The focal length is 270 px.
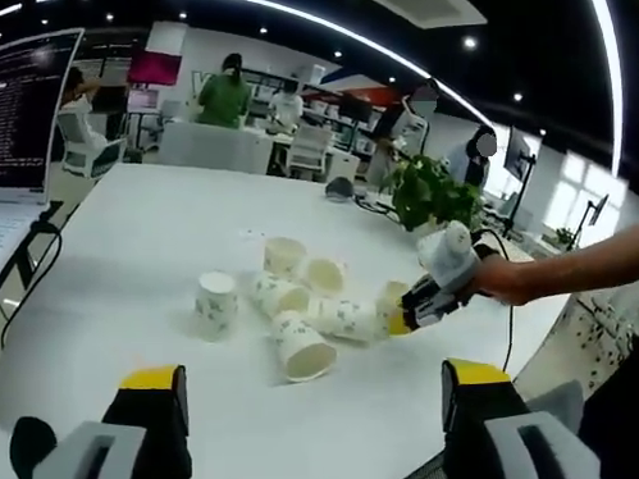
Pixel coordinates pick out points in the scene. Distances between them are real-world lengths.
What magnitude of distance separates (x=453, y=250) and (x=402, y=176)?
675 millimetres

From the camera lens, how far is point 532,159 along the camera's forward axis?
1.728 m

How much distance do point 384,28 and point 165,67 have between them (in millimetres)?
3039

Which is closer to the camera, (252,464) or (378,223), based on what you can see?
(252,464)

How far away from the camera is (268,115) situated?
3.870 m

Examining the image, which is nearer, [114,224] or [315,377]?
[315,377]

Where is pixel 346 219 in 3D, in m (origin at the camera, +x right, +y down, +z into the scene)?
(0.098, -0.072, 0.980)

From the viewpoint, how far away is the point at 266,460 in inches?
8.48

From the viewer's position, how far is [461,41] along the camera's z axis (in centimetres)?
264.9

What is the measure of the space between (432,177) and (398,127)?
932mm

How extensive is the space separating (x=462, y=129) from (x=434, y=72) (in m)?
1.525

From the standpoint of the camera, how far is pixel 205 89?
1885 millimetres

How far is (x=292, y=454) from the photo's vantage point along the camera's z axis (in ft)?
0.756

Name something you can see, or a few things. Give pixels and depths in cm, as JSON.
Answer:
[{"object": "potted plant", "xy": [436, 190], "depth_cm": 83.9}, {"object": "round white table", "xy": [127, 252], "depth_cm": 44.1}]

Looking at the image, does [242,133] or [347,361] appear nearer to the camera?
[347,361]

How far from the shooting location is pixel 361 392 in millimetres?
335

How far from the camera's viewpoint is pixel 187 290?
1.373 feet

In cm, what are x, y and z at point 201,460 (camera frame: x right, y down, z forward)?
(-12.1, 23.0, 19.0)
